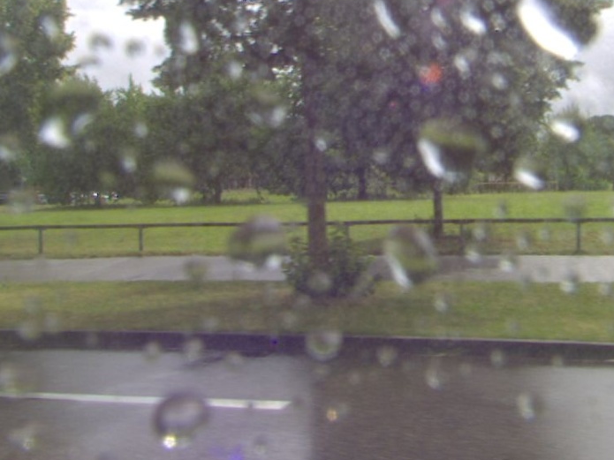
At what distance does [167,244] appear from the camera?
2053cm

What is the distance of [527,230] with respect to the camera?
2066 centimetres

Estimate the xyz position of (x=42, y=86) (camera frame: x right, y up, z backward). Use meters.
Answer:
(-6.56, 3.46, -21.65)

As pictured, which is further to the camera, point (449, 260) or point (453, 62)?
point (449, 260)

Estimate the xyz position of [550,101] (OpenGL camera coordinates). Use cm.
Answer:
(533, 272, -1880)

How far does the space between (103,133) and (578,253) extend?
139ft

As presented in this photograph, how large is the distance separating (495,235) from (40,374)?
13.7 m

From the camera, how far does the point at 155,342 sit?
9.25 metres

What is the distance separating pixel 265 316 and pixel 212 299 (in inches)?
76.6

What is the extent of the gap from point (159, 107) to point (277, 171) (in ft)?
29.2

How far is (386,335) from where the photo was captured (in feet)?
28.5

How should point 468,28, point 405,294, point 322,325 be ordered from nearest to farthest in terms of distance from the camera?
point 322,325
point 468,28
point 405,294

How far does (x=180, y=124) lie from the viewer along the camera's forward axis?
49.4 metres

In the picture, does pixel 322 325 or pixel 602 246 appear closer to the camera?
pixel 322 325

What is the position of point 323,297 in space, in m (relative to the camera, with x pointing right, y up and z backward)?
(0.22, -0.83, -11.07)

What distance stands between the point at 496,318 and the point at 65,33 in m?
15.0

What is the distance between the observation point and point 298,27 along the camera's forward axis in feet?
40.2

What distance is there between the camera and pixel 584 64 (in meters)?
17.7

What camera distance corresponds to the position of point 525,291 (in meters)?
11.9

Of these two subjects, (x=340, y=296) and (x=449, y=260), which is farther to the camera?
(x=449, y=260)

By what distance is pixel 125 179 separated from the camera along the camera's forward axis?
55.2 metres

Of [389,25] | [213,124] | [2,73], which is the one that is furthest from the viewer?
[213,124]

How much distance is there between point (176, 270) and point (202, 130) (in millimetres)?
36796
